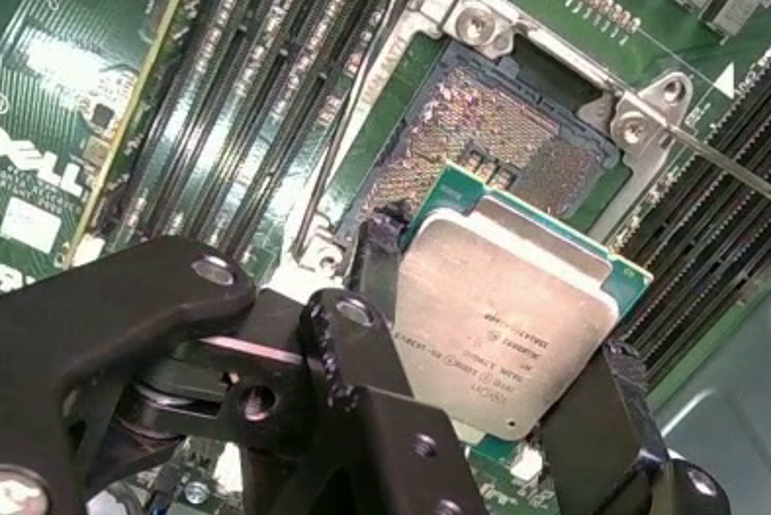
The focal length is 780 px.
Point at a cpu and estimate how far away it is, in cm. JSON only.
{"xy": [496, 349], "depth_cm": 14.8}
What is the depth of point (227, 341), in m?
0.10
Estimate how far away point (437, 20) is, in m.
0.18
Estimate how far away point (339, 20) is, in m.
0.18
